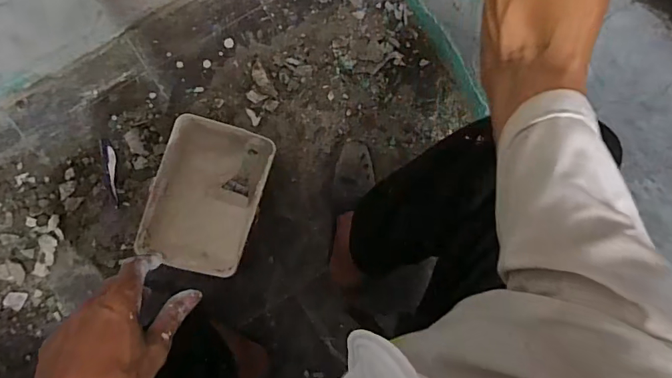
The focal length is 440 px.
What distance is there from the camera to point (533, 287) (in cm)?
27.0

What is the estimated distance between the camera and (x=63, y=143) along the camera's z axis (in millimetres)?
808

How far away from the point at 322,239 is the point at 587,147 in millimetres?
602

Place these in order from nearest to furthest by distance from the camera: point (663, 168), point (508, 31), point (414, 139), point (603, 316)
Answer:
1. point (603, 316)
2. point (508, 31)
3. point (663, 168)
4. point (414, 139)

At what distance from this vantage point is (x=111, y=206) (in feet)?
2.65

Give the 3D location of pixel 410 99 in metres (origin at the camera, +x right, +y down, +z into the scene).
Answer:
(0.150, -0.180, 0.887)

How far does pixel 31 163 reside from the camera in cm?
79.2

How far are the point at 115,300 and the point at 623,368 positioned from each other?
1.143 ft

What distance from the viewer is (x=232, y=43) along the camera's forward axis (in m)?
0.84

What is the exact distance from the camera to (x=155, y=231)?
2.571 feet

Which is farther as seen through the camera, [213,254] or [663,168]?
[213,254]

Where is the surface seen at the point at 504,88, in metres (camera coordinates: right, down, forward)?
(0.135, -0.081, 0.353)

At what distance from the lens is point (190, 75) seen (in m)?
0.84

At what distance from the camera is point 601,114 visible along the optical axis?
1.992 feet

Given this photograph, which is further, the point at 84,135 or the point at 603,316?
the point at 84,135

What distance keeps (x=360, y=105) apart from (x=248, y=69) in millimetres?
226

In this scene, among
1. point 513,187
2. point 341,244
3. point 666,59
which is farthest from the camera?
point 341,244

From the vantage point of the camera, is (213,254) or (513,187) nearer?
(513,187)

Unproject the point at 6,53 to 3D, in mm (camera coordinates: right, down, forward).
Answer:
(-514, -211, 687)

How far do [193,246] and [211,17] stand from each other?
1.417 ft

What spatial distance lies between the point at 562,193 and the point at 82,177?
0.80 metres

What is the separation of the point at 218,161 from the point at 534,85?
605 mm

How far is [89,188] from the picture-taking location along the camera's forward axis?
31.57 inches
